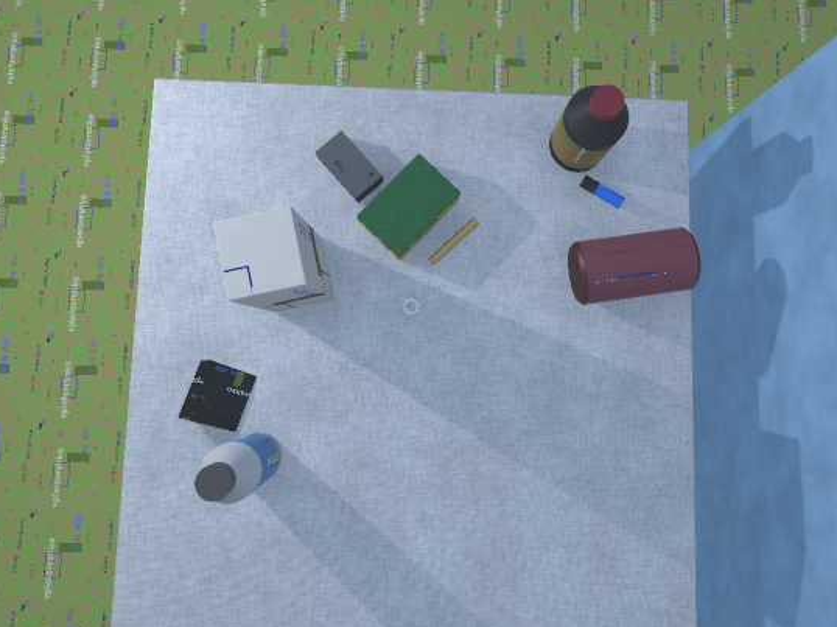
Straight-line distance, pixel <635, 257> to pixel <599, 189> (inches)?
4

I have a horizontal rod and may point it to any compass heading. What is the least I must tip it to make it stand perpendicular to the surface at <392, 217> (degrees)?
90

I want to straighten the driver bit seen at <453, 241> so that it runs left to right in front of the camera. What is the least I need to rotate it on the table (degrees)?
43

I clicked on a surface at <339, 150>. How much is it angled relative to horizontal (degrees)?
0

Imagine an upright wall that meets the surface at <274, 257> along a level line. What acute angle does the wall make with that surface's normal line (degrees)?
0

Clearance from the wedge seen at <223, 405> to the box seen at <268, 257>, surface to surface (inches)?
3

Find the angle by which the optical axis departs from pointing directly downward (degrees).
3

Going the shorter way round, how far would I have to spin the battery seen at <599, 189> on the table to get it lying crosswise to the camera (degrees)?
31

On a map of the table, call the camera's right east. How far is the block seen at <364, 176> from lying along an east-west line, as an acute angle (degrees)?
48

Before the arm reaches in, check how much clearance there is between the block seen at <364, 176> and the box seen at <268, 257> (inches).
2

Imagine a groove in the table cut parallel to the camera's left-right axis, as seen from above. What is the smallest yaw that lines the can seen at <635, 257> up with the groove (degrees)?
8

